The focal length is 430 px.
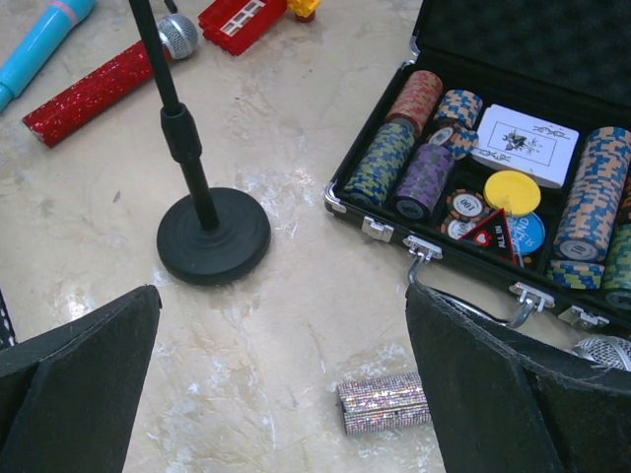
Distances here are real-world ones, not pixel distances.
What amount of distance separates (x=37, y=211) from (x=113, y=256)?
111 millimetres

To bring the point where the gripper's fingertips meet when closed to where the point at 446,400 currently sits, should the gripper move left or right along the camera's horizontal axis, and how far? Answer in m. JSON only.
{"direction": "right", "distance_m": 0.048}

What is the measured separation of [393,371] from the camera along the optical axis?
36.6 centimetres

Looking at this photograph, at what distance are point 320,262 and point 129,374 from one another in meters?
0.302

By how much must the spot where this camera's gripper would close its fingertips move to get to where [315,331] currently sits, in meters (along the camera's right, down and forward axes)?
(0.013, 0.057, 0.234)

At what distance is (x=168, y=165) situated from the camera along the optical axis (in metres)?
0.465

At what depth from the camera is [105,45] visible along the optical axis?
554 millimetres

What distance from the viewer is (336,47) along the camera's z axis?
1.799ft

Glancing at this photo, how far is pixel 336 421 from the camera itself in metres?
0.348

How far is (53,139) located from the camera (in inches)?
18.33

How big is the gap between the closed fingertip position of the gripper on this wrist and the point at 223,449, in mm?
245

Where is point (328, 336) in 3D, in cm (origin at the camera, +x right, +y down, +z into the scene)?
(1.1, 8.8, 37.9)

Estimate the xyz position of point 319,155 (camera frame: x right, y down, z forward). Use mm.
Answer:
(4, -89, 470)

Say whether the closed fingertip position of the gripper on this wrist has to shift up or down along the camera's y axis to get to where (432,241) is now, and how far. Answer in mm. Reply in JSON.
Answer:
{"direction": "up", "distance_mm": 23}

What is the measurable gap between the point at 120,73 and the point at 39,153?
132 millimetres

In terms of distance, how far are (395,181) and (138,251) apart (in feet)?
0.860

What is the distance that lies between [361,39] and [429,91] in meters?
0.156

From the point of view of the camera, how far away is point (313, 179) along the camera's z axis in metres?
0.455

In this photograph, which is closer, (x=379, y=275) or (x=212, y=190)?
(x=379, y=275)

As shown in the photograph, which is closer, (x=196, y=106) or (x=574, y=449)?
(x=574, y=449)

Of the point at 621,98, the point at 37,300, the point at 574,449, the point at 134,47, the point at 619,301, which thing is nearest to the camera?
the point at 574,449

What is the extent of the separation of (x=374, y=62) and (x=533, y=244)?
0.944 ft

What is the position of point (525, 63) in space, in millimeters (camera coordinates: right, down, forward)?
(216, -179, 460)

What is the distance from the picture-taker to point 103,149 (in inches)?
18.70

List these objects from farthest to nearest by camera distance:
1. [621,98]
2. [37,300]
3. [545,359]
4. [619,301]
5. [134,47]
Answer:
[134,47] → [621,98] → [37,300] → [619,301] → [545,359]

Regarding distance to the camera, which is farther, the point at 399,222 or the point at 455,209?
the point at 455,209

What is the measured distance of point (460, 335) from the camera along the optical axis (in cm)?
10.7
